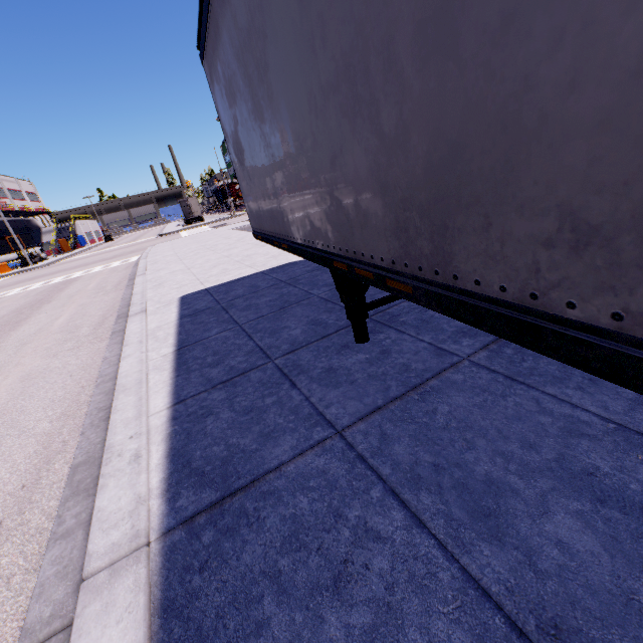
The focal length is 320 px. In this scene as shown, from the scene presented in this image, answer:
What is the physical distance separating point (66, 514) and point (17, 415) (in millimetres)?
2716

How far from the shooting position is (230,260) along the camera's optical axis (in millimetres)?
9695

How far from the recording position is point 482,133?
106 centimetres

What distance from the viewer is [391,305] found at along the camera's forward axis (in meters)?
3.99

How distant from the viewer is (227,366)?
3.49 meters

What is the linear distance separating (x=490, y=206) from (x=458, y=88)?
1.33 feet

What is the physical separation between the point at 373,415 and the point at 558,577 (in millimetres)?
1228

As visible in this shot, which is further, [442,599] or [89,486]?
[89,486]

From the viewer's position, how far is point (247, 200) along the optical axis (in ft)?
17.3

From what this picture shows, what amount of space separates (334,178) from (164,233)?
40359 mm

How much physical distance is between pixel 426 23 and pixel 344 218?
1173mm

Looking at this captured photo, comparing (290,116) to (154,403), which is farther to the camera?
(154,403)

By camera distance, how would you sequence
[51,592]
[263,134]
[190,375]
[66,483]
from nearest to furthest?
1. [51,592]
2. [66,483]
3. [263,134]
4. [190,375]

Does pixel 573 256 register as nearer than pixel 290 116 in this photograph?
Yes

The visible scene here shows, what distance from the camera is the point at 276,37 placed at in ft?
7.28

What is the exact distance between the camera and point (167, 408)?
9.82 feet

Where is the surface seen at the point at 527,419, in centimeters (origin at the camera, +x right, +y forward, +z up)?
(127, 197, -60)

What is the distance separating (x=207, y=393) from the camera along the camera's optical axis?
10.1 feet

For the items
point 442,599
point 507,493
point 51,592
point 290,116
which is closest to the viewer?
point 442,599

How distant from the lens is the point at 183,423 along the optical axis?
2721 mm

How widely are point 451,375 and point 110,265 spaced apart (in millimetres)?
22146

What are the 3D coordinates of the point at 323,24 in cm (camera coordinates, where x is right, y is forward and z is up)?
(1, 167, 154)

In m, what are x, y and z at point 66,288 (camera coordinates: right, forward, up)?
(-11.21, 14.16, 1.44)
